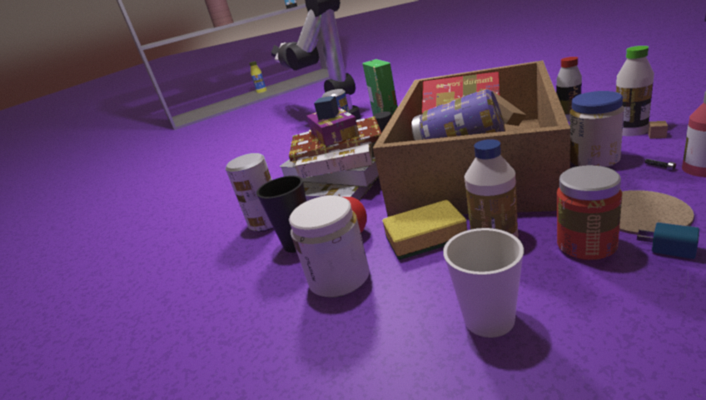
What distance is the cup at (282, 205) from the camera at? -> 589 mm
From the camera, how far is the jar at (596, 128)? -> 621 mm
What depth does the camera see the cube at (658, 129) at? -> 692 mm
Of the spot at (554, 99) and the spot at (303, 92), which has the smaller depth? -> the spot at (554, 99)
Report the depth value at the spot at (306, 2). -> 1030 mm
